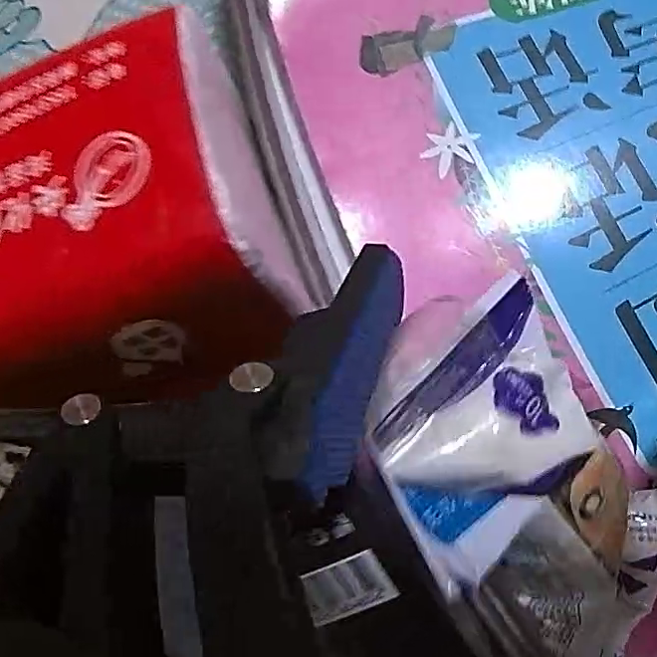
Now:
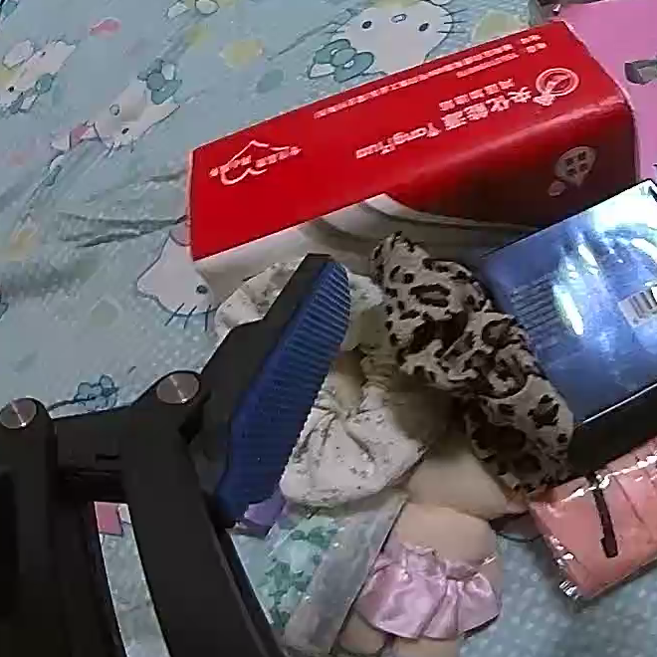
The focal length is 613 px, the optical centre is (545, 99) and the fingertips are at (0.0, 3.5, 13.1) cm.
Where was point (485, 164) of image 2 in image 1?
out of view
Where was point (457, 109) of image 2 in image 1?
out of view
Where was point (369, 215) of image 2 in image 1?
out of view
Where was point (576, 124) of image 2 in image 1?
[118, 283]
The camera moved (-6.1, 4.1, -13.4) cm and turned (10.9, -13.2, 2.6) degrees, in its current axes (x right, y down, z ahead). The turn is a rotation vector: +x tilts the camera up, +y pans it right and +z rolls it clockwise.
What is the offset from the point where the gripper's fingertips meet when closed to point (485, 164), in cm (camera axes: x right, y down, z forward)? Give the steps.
In image 1: out of view, so can't triangulate
Depth by eye ~ 21.6 cm
Right of the camera = (x - centre x) * depth / focal length = (485 - 545) * 21.6 / 613 = -2.1 cm
Down from the camera = (y - centre y) * depth / focal length = (164 - 99) * 21.6 / 613 = 2.3 cm
From the fingertips = (right, down, depth) - fingertips = (-2.1, 2.3, 21.6) - (0.0, 3.5, 13.1) = (-2.1, -1.2, 8.5) cm
Between the fingers? no
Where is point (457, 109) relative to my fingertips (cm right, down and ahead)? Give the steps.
In image 1: out of view, so can't triangulate
Depth by eye ~ 23.2 cm
Right of the camera = (x - centre x) * depth / focal length = (457 - 545) * 23.2 / 613 = -3.3 cm
Down from the camera = (y - centre y) * depth / focal length = (109 - 99) * 23.2 / 613 = 0.4 cm
From the fingertips = (right, down, depth) - fingertips = (-3.3, 0.4, 23.2) - (0.0, 3.5, 13.1) = (-3.3, -3.1, 10.1) cm
Between the fingers? no
